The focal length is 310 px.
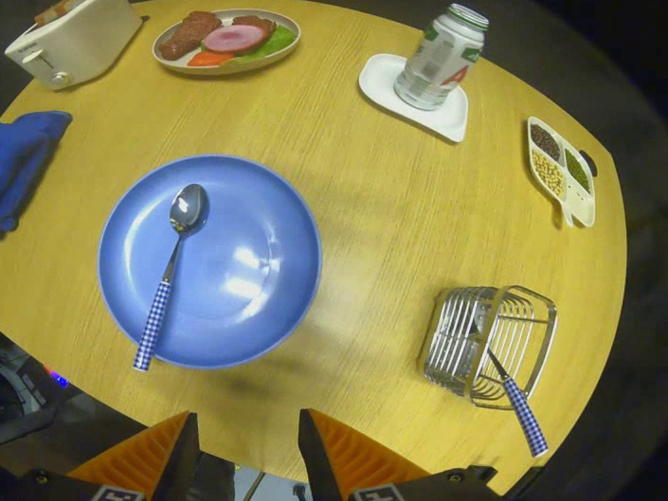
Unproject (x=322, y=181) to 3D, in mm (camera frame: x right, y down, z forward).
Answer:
(-8, -79, 302)

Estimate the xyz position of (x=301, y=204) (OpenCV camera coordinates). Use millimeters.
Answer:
(-26, -46, 266)

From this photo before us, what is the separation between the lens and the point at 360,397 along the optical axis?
0.27 meters

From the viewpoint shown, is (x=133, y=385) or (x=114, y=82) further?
(x=114, y=82)

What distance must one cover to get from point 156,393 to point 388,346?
0.24 meters

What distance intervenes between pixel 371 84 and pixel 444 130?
10.4cm

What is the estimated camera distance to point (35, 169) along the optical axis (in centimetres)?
23.2

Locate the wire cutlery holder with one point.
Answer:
(483, 340)

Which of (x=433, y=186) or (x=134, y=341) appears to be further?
(x=433, y=186)

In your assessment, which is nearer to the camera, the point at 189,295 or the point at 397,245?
the point at 189,295

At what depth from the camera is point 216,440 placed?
237mm

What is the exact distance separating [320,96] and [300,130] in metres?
0.07

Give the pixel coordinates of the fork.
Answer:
[516, 397]

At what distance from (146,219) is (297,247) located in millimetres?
149

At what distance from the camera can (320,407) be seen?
0.26 m

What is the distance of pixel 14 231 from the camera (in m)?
0.24

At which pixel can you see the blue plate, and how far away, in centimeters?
(261, 226), 27.7 centimeters

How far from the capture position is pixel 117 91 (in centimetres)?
29.6

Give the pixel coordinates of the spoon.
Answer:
[171, 269]

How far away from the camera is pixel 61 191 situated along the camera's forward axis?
0.26m

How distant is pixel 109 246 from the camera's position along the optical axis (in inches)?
9.22
